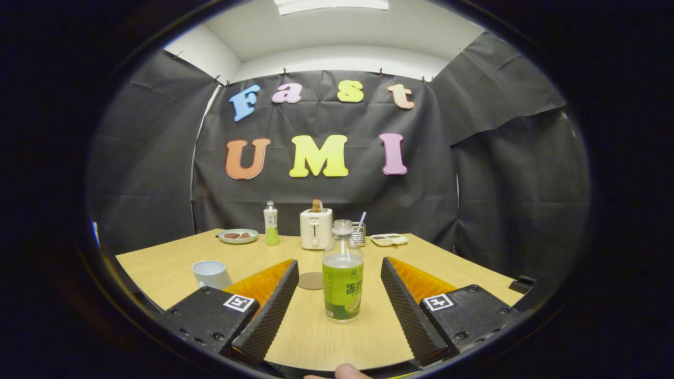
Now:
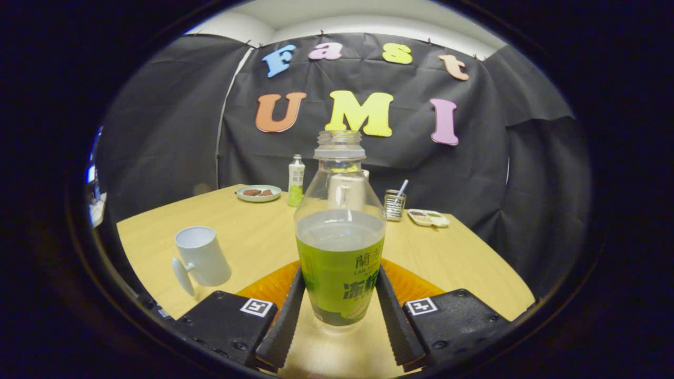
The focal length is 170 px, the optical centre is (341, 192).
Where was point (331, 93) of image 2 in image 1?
[293, 139]
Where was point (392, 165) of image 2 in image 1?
[351, 201]
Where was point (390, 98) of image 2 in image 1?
[345, 139]
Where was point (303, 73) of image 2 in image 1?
[267, 118]
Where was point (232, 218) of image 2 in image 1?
[222, 257]
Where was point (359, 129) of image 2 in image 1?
[320, 172]
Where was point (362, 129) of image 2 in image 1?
[322, 172]
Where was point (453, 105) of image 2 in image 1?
[399, 137]
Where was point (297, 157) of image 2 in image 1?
[269, 203]
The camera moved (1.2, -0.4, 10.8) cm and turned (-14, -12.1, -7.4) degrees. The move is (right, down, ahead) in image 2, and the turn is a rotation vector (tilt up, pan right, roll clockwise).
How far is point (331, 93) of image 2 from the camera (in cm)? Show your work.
In image 1: (293, 139)
Lens distortion: too large to triangulate
Estimated depth: about 72.6 cm
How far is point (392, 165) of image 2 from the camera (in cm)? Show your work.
In image 1: (351, 201)
Lens distortion: small
With the camera's turn undone = (351, 201) rotated by (14, 12.1, 7.4) degrees = (390, 162)
Parallax in y = 162 - 165 = -3 px, too small to triangulate
Estimated depth: about 73.7 cm
